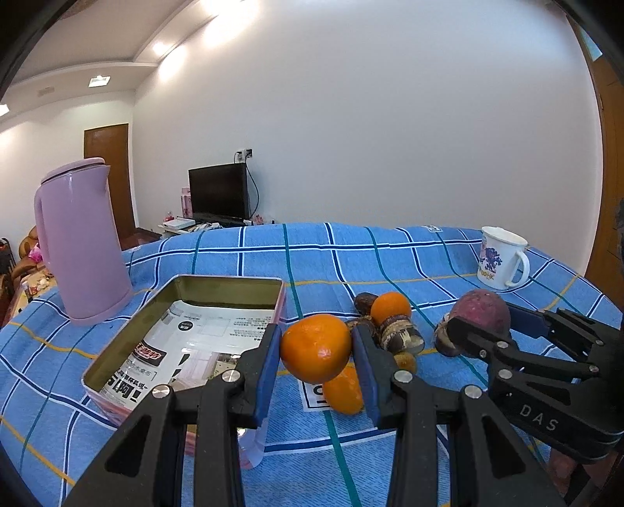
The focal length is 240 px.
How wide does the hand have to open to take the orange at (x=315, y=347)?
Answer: Close to 0.034 m.
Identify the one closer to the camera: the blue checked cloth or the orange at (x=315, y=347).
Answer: The orange is nearer the lens.
